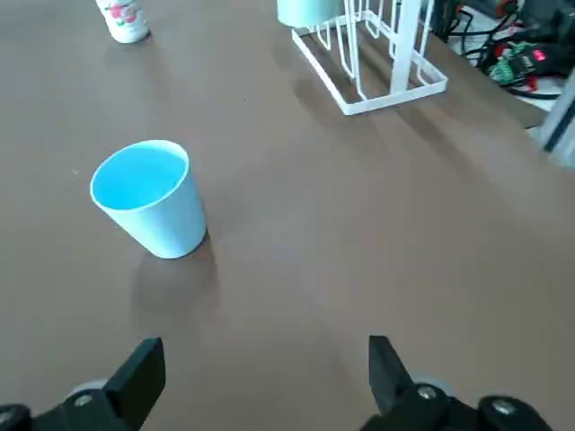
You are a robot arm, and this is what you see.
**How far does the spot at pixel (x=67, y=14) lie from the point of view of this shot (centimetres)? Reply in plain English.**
Seen from the camera, the spot at pixel (x=67, y=14) lies at a depth of 71.7 centimetres.

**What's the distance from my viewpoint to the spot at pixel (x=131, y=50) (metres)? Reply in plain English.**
The distance from the camera to the spot at pixel (x=131, y=50) is 0.583 metres.

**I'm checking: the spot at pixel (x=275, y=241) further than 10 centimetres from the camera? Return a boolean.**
true

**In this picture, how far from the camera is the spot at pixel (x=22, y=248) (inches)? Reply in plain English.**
Seen from the camera, the spot at pixel (x=22, y=248) lies at a depth of 13.3 inches.

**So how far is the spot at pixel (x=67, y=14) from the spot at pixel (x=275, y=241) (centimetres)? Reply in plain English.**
The 3D distance between the spot at pixel (x=67, y=14) and the spot at pixel (x=275, y=241) comes to 74.7 centimetres.

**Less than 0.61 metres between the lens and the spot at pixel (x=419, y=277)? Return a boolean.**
true

